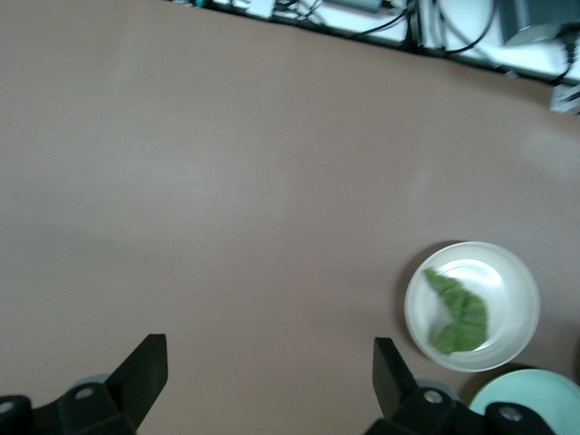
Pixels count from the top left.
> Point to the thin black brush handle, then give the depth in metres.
No thin black brush handle visible
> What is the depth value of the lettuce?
0.533 metres
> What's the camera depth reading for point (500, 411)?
0.096 metres
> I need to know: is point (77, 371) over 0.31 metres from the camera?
Yes
